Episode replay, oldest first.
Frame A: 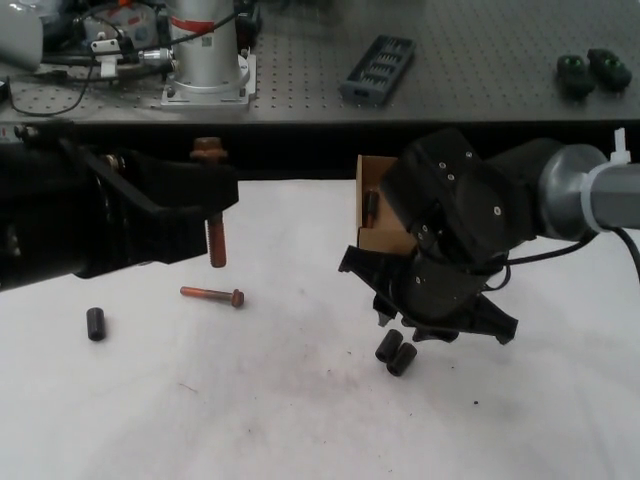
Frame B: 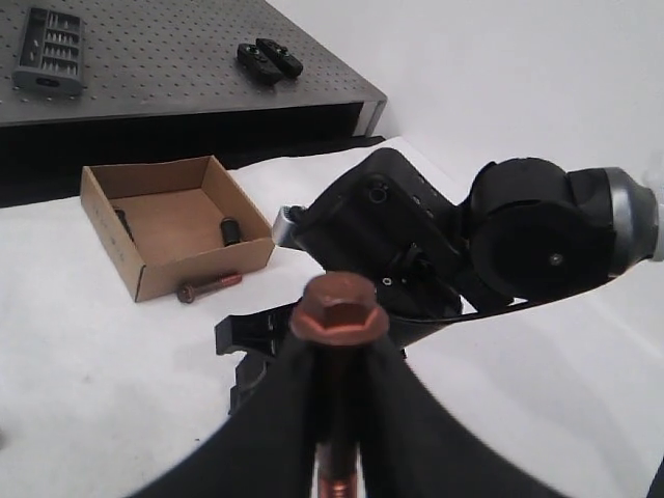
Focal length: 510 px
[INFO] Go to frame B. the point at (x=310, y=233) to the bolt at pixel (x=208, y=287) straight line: 26.4 cm
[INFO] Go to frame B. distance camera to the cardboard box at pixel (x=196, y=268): 49.9 cm
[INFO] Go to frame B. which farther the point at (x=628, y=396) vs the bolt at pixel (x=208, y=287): the point at (x=628, y=396)
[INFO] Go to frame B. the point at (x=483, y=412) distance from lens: 53.1 cm
